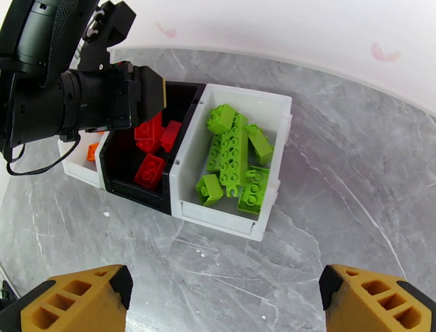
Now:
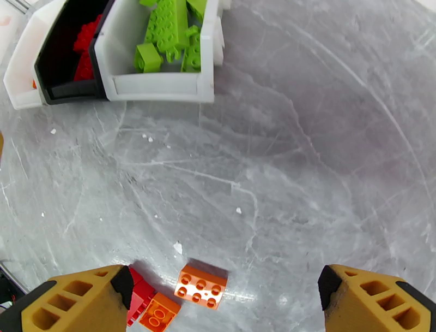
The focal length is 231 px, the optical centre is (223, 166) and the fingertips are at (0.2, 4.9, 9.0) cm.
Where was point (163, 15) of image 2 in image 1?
[228, 149]
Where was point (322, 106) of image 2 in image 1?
[340, 246]
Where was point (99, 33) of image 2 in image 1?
[174, 160]
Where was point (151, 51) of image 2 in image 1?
[215, 184]
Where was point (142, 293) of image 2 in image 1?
out of view
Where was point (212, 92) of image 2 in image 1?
[262, 236]
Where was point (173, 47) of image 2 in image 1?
[233, 185]
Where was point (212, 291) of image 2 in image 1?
out of view
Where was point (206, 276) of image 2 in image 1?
out of view
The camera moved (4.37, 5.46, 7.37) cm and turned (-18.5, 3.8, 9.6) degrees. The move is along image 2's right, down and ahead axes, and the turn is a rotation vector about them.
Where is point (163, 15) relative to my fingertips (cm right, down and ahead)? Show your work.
Match in image 1: (228, 149)
Lens distortion: too large to triangulate
Depth: about 21.2 cm
Right of the camera: about -6.9 cm
Down from the camera: about -17.4 cm
From the fingertips = (right, down, depth) - fingertips = (-6.9, -17.4, 21.2) - (0.2, 4.9, 9.0) = (-7.1, -22.3, 12.2) cm
Would closing now pinch that exact spot? no
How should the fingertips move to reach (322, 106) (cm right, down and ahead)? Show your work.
Match in image 1: (340, 246)
Lens distortion: too large to triangulate
Depth: about 22.3 cm
Right of the camera: about 10.6 cm
Down from the camera: about -6.4 cm
From the fingertips = (right, down, depth) - fingertips = (10.6, -6.4, 22.3) - (0.2, 4.9, 9.0) = (10.4, -11.3, 13.3) cm
Would closing now pinch that exact spot? no
